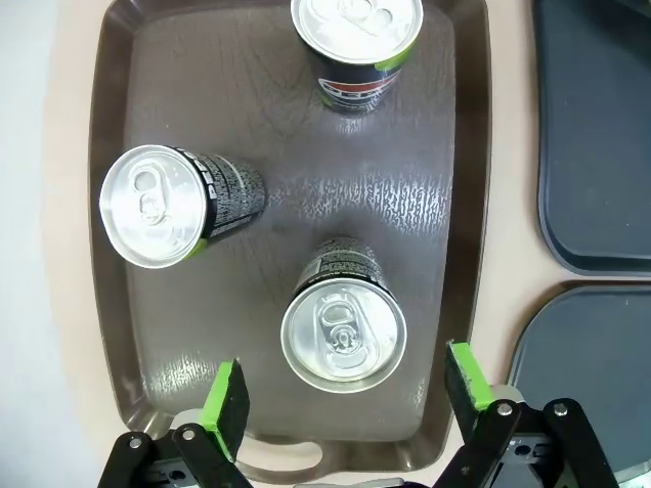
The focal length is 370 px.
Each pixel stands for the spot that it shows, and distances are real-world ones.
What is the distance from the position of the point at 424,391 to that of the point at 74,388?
1.177ft

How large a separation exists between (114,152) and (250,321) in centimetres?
17.2

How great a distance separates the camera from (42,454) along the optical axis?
0.356 metres

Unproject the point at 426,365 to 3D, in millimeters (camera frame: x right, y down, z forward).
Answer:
(81, 97, 279)

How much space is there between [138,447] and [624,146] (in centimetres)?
37.4

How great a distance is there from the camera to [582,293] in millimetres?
262

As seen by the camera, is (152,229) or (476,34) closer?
(152,229)

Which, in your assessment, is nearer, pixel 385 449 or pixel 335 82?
pixel 335 82

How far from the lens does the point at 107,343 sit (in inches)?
10.60

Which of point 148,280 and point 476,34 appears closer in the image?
point 476,34

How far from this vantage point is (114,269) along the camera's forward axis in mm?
268

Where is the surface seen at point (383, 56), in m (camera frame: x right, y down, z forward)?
(0.022, -0.071, 0.128)

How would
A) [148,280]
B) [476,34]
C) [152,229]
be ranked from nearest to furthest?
[152,229], [476,34], [148,280]

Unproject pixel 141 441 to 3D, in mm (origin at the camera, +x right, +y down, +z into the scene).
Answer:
(-57, 61, 94)

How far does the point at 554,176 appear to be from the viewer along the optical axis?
0.246 meters

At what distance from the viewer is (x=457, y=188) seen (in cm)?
25.0

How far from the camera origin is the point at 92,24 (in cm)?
24.2

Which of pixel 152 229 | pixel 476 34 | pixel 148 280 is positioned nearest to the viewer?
pixel 152 229

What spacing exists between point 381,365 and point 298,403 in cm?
17.1

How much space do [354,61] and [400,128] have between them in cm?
12.4

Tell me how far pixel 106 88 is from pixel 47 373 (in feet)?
1.034

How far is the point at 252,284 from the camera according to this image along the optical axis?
273 mm

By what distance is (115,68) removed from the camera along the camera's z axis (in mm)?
235
